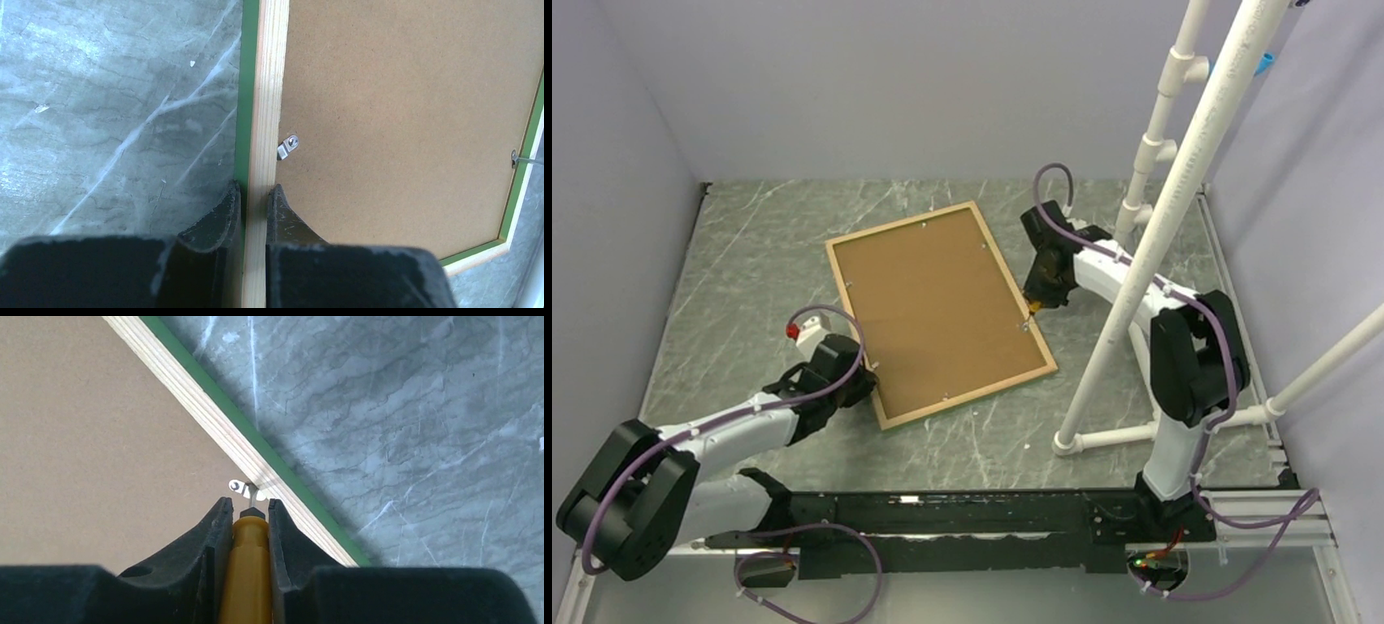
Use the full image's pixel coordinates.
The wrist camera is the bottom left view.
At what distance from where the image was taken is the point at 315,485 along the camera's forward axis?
217 millimetres

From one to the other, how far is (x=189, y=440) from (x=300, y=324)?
3.50 inches

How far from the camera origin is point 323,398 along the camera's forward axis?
0.193 metres

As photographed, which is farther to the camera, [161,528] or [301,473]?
[161,528]

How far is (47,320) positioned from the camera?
0.184 m

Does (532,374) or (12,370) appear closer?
(532,374)

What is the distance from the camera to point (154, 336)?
0.576ft

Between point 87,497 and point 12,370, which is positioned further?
point 87,497

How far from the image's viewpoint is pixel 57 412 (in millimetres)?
208

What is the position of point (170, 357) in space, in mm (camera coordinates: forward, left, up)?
(179, 53, 59)

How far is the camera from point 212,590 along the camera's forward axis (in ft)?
0.259

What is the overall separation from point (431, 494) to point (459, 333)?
91 mm

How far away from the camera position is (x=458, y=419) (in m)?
0.188

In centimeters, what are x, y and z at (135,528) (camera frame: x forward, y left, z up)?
(24.0, 9.4, -4.1)

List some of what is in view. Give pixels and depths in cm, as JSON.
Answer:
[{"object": "yellow-handled screwdriver", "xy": [246, 592], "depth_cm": 9.5}]

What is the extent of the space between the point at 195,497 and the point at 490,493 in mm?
176

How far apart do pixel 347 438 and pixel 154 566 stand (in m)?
0.148

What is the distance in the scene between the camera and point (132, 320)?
17.3 cm
